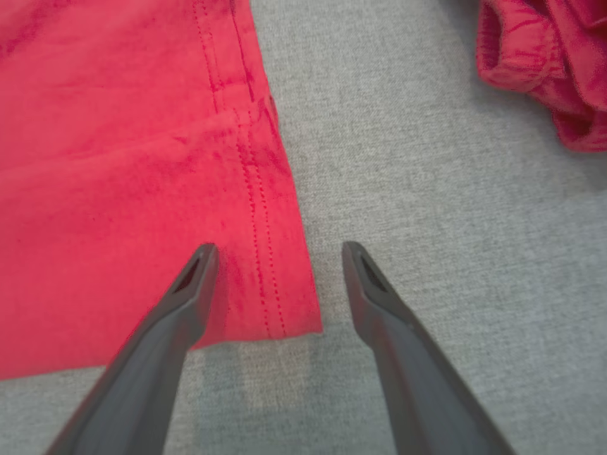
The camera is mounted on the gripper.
what depth is pixel (7, 112) at
Answer:
13.0 cm
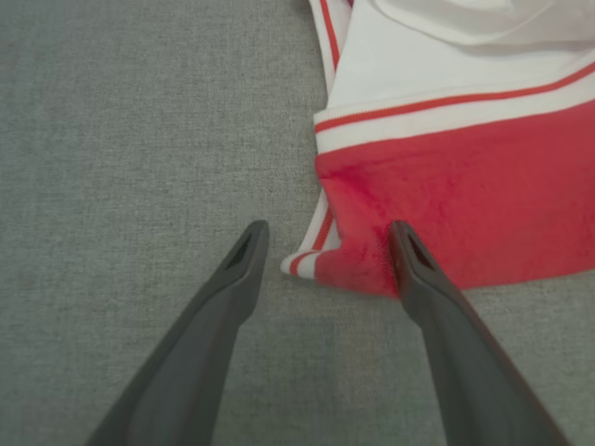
what depth is pixel (176, 22) at
Answer:
14.6 cm
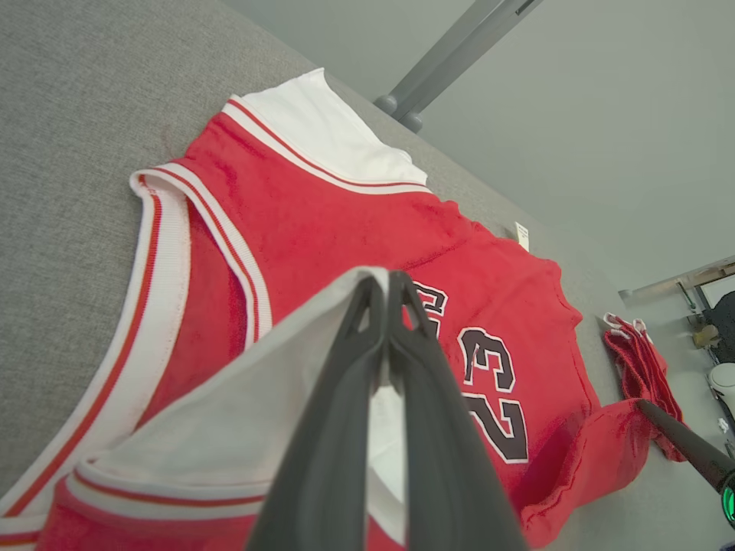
what depth is pixel (230, 270) at
Answer:
18.3 cm
